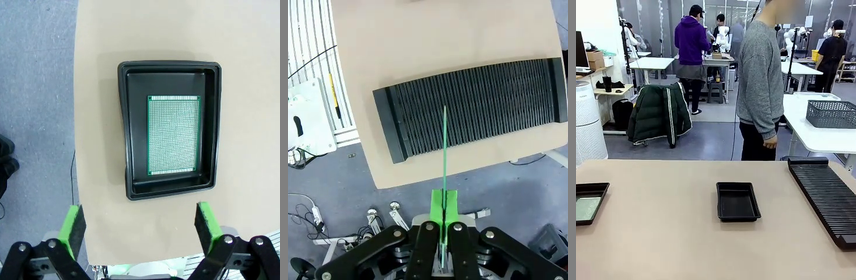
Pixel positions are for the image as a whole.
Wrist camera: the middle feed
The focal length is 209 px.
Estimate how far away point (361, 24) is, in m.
0.424
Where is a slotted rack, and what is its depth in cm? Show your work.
Position in the image: (475, 108)
Endpoints: (464, 69), (481, 138)
Apparent size = sqrt((481 - 464)^2 + (138 - 69)^2) = 71 px
Actual size ≈ 17.7 cm
Depth = focal length * actual size / apparent size = 209 * 17.7 / 71 = 52.1 cm
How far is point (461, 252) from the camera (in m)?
0.082
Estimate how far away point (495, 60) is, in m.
0.489
